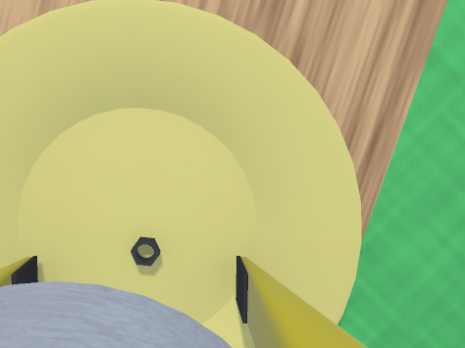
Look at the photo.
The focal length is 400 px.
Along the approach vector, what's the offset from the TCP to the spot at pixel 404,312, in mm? About 6 mm.
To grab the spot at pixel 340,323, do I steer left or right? My answer: right.
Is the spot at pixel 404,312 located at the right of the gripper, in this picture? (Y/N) Y
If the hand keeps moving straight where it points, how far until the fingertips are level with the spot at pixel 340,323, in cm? About 0.7 cm along the axis.
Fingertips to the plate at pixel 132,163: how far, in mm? The fingertips are 44 mm from the plate at pixel 132,163.
